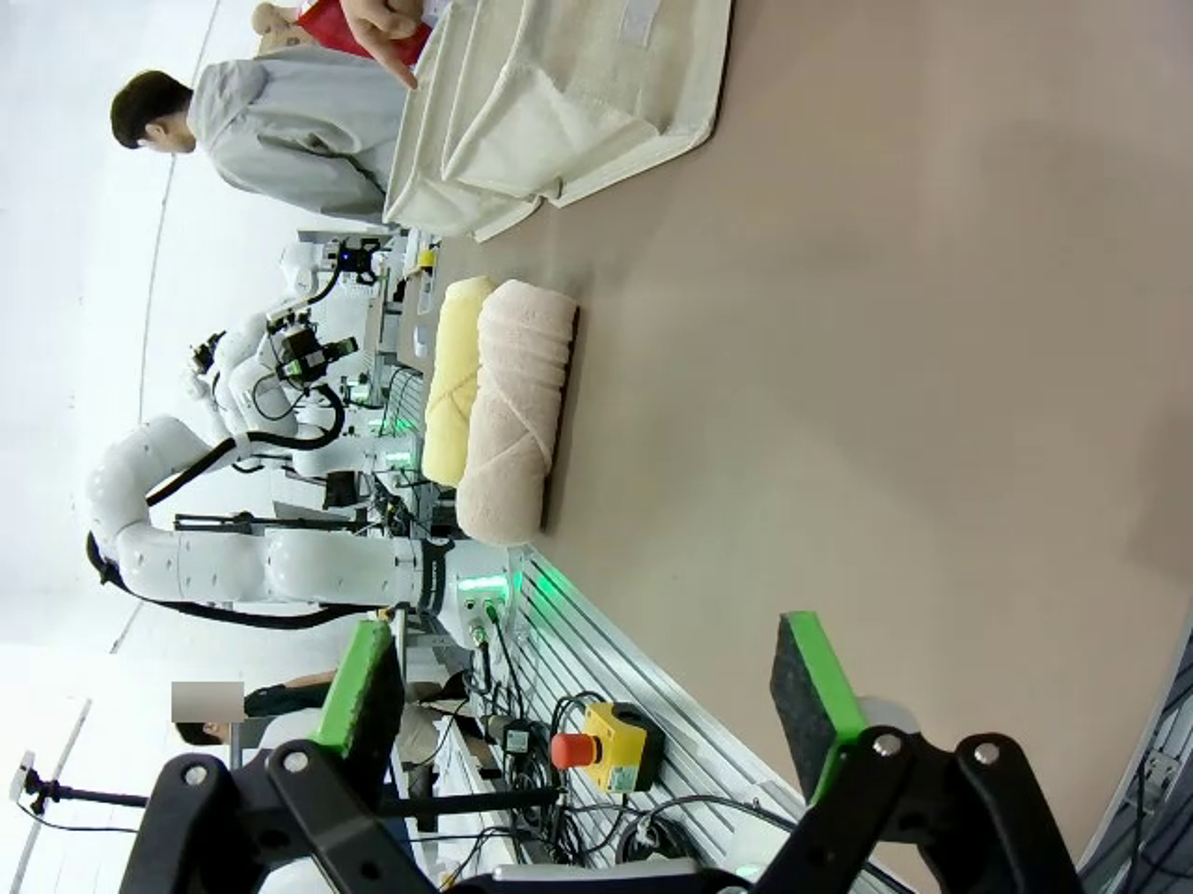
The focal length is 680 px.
Teleop here, how wide is the white towel @ x=524, y=317 so I can set the jaws in cm? Tell me briefly. Just about 7.1 cm.
